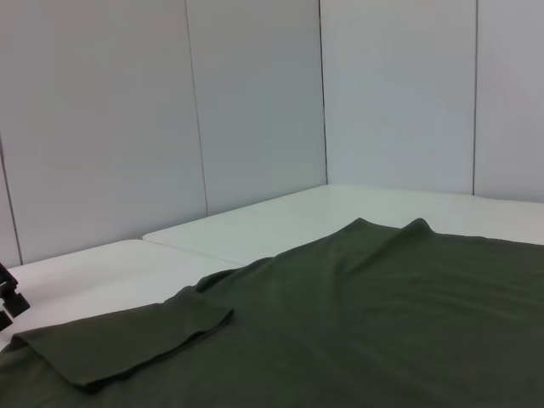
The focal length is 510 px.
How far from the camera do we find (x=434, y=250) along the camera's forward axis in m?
0.759

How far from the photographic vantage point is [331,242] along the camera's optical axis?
0.834 m

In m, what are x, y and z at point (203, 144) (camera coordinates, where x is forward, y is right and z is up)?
(1.123, -0.160, 0.134)

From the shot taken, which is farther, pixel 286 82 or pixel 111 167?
pixel 286 82

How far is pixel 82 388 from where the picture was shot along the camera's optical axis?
0.455 m

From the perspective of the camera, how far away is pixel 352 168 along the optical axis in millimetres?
1343

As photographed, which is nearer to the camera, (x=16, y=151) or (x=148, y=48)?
(x=16, y=151)

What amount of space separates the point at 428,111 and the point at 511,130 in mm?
184

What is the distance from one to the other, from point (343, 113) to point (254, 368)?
965mm

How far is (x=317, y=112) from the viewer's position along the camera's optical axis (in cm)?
135.6

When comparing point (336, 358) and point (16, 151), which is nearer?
point (336, 358)

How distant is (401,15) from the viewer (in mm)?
1156

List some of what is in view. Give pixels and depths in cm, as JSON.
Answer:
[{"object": "white table", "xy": [255, 224], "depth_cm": 102.7}, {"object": "shirt", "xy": [366, 323], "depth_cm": 53.3}]

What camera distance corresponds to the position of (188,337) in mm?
529

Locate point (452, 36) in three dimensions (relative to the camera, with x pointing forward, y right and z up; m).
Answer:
(1.084, 0.366, 0.352)

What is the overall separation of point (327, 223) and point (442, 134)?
0.366 meters

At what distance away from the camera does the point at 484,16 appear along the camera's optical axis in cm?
103.1

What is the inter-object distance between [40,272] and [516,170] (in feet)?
2.965
